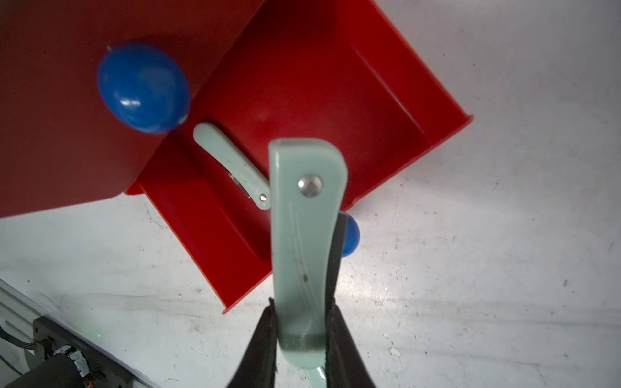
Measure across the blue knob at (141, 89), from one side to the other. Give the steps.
Physical span ≈ 2.9 cm
Edge pixels: (114, 115), (173, 61)
Span in the image = √((173 − 114)² + (115 − 61)²) = 80 px
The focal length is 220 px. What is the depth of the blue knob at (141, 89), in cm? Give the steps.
Distance from the camera = focal length × physical span / span in the image = 220 × 2.9 / 80 = 8.0 cm
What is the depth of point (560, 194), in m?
0.142
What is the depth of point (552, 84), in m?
0.137
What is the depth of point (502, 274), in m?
0.158
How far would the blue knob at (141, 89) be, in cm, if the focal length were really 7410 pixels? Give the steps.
Distance from the camera = focal length × physical span / span in the image = 7410 × 2.9 / 80 = 268.6 cm
